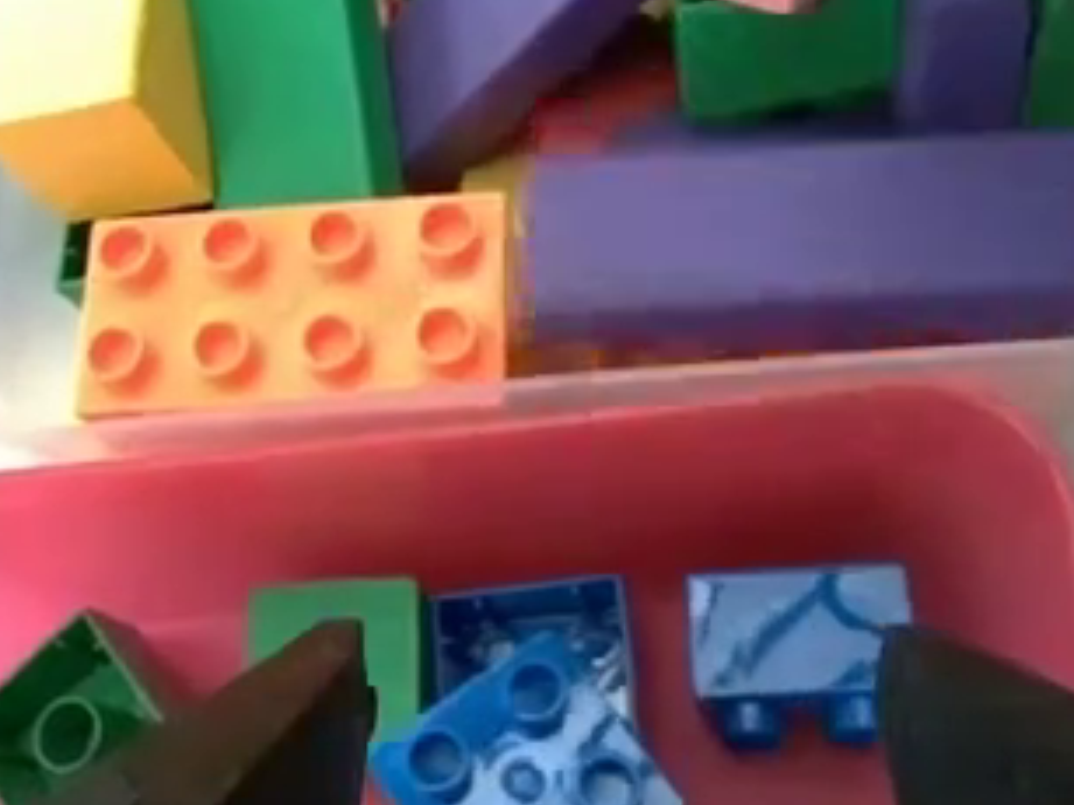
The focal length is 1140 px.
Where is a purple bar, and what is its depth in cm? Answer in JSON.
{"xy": [813, 243], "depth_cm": 15.1}
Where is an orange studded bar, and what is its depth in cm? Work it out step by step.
Pixel: (292, 302)
Opposite edges: (81, 321), (510, 285)
Span in pixels = sqrt((510 - 81)^2 + (321 - 285)^2) = 431 px
Real span: about 6.4 cm
Depth = focal length * real span / span in pixels = 1140 * 6.4 / 431 = 16.9 cm
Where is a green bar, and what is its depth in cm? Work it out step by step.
Pixel: (292, 29)
Opposite edges: (197, 51), (384, 24)
Span in pixels = sqrt((384 - 197)^2 + (51 - 24)^2) = 189 px
Real span: about 3.3 cm
Depth = focal length * real span / span in pixels = 1140 * 3.3 / 189 = 19.9 cm
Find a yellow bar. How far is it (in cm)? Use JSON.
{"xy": [89, 22], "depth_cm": 18.0}
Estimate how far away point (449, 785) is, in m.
0.150
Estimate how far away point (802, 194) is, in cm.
15.3
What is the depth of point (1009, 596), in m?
0.145
